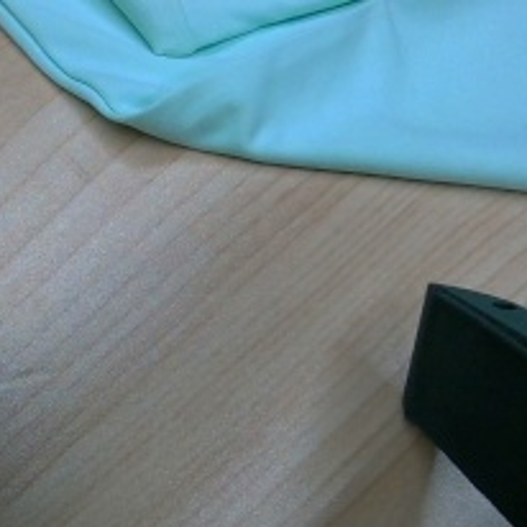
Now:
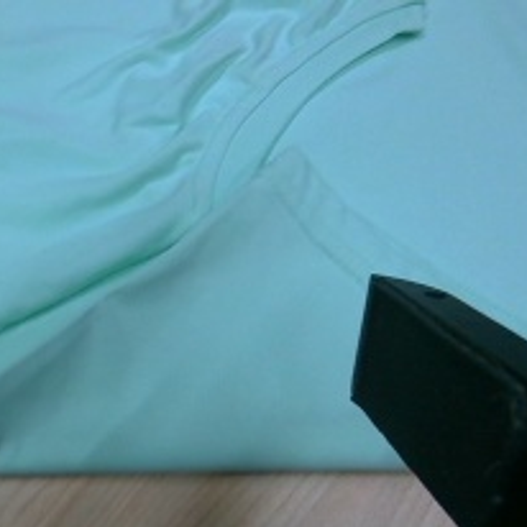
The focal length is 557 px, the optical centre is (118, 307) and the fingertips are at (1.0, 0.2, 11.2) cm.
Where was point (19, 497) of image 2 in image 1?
[279, 185]
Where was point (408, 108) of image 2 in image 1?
out of view
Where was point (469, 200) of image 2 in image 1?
out of view
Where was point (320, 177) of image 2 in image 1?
out of view
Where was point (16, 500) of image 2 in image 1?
[276, 187]
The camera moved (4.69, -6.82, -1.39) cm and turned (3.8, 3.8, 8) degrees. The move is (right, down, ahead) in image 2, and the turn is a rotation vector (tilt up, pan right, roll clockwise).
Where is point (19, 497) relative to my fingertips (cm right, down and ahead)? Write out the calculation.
Match in image 1: (279, 185)
Lens distortion: small
Without the rotation = (279, 185) rotated by (-3.8, -3.8, -8) degrees = (223, 207)
Parallax in y = 207 - 497 = -290 px
Pixels from centre = 207 - 307 = -100 px
Depth = (focal length * move down - pixels from centre * move ahead) / parallax = (557 * (-6.82) - (-100) * (-1.39)) / (-290) = (-3798.74 - 139) / (-290) = -3937.74 / (-290) = 13.6 cm
Right of the camera = (x - centre x) * depth / focal length = (19 - 118) * 13.6 / 557 = -2.4 cm
Down from the camera = (y - centre y) * depth / focal length = (497 - 307) * 13.6 / 557 = 4.6 cm
From the fingertips = (right, down, depth) - fingertips = (-2.4, 4.6, 13.6) - (1.0, 0.2, 11.2) = (-3.4, 4.4, 2.4) cm
Between the fingers? no
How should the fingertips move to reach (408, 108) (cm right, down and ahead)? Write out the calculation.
Match in image 1: out of view, so can't triangulate
Depth ~ 19.9 cm
Right of the camera ~ 10.5 cm
Down from the camera ~ -7.2 cm
From the fingertips = (right, down, depth) - fingertips = (10.5, -7.2, 19.9) - (1.0, 0.2, 11.2) = (9.5, -7.4, 8.7) cm
Between the fingers? no
